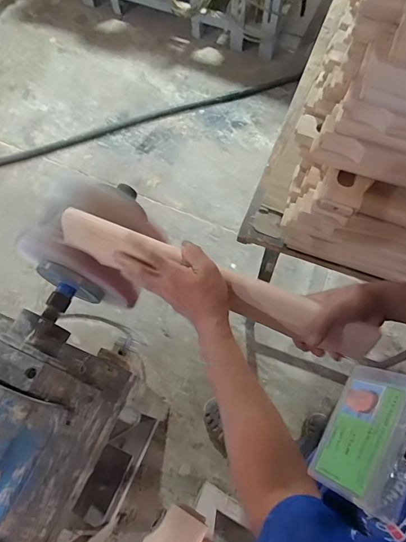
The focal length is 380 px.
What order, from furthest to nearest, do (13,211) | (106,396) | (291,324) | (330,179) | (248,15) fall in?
1. (248,15)
2. (13,211)
3. (106,396)
4. (330,179)
5. (291,324)

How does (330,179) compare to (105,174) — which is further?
(105,174)

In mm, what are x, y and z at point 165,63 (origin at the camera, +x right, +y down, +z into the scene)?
(-207, -1169, 2209)

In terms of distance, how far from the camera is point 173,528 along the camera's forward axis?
54.4 cm

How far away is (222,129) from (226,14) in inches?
25.92

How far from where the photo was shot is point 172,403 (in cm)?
141.2

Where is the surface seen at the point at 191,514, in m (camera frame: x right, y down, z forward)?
(-0.017, 0.361, 0.558)

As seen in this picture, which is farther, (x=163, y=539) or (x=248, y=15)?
(x=248, y=15)

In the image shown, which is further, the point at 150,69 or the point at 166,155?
the point at 150,69

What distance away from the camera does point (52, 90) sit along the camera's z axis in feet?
6.957

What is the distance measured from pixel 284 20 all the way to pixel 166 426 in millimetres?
2173

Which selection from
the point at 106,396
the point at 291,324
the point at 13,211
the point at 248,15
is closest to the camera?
the point at 291,324

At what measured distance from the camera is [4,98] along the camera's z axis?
6.869ft

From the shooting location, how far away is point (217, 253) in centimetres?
171.8

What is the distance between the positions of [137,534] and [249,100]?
1983 mm

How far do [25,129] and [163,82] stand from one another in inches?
30.40

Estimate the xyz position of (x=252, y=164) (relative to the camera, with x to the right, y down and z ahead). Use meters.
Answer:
(0.247, -0.527, 1.907)

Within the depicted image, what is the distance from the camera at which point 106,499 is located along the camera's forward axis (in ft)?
3.525

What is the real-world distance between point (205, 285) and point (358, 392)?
25.1 centimetres

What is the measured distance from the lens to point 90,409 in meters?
0.681

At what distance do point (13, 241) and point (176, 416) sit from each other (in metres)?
1.021

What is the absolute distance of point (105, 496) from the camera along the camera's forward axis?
1.079 metres

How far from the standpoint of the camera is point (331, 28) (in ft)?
3.462
